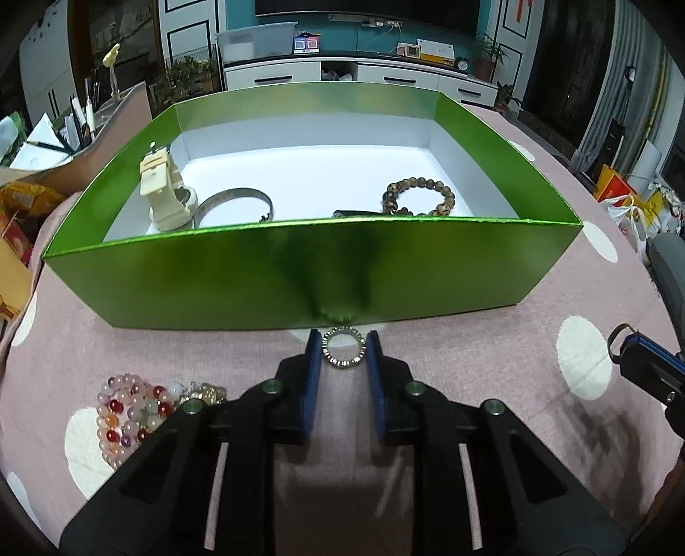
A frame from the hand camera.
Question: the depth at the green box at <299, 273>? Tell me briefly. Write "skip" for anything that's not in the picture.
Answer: Maybe 9.4 centimeters.

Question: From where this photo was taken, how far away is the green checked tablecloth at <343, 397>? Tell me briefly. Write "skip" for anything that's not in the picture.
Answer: skip

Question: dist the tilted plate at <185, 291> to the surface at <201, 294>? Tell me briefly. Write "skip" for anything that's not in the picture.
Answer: skip

